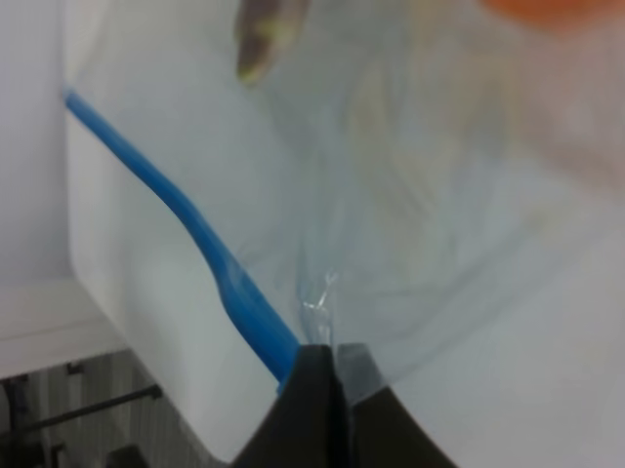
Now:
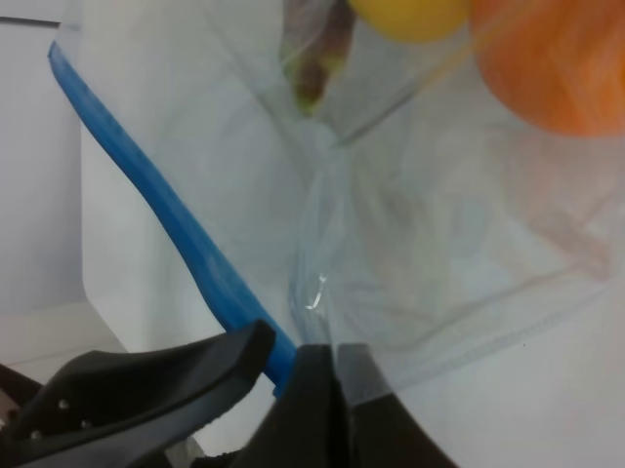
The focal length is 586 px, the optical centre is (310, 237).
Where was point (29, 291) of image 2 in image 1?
[17, 264]
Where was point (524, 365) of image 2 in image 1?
[513, 344]
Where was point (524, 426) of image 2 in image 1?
[511, 407]
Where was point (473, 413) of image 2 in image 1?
[459, 393]
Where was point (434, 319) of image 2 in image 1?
[421, 296]
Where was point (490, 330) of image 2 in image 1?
[479, 308]
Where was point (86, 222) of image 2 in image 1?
[75, 196]
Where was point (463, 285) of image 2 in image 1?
[452, 261]
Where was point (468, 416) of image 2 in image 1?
[454, 396]
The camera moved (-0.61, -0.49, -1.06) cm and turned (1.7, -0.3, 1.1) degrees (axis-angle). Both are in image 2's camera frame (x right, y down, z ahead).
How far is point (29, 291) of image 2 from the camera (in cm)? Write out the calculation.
Same point in image 1: (17, 264)
Lens distortion: small
With the camera's turn undone = (17, 264) rotated by (-1.7, 0.3, -1.1) degrees = (21, 287)
Parallax in x = 21 − 29 = -8 px, too small to triangulate
Estimated depth ≈ 78.5 cm
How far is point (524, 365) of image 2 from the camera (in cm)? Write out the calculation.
Same point in image 1: (513, 344)
Lens distortion: small
With the camera's turn undone = (513, 344) rotated by (-1.7, 0.3, -1.1) degrees = (520, 358)
Parallax in y = 358 − 365 = -7 px, too small to triangulate
Estimated depth ≈ 28.1 cm
